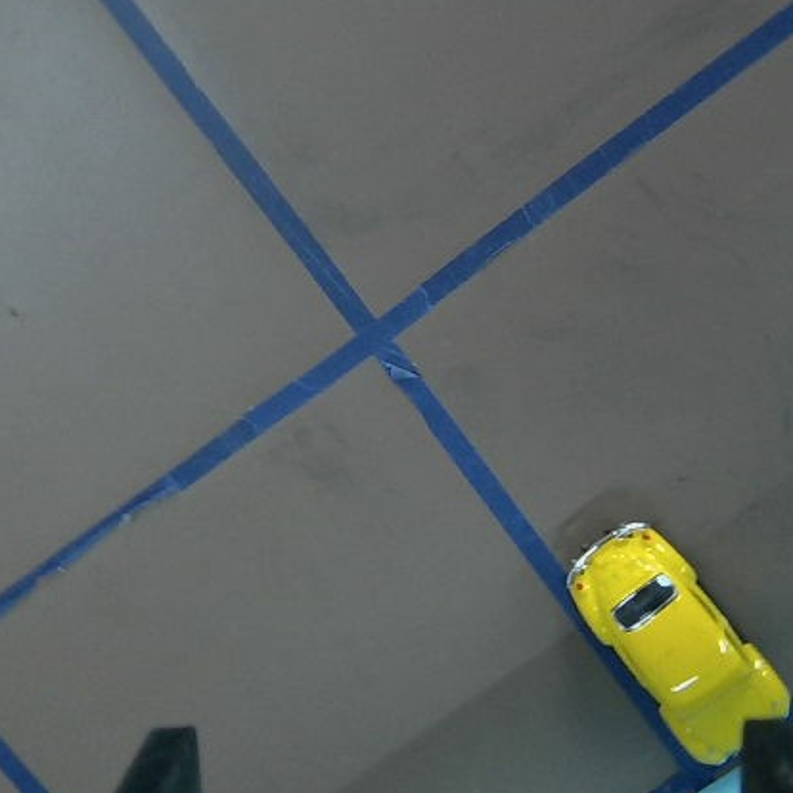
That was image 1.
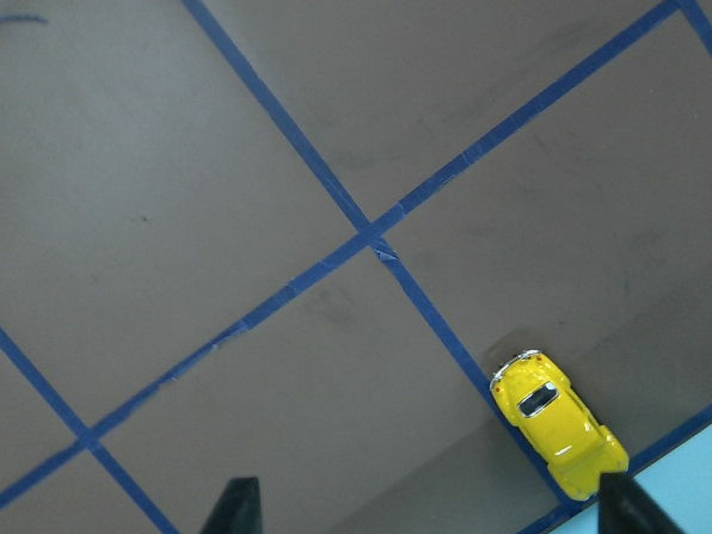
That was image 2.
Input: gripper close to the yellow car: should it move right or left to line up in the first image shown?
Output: Right
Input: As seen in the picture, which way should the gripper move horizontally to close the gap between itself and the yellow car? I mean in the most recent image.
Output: Right
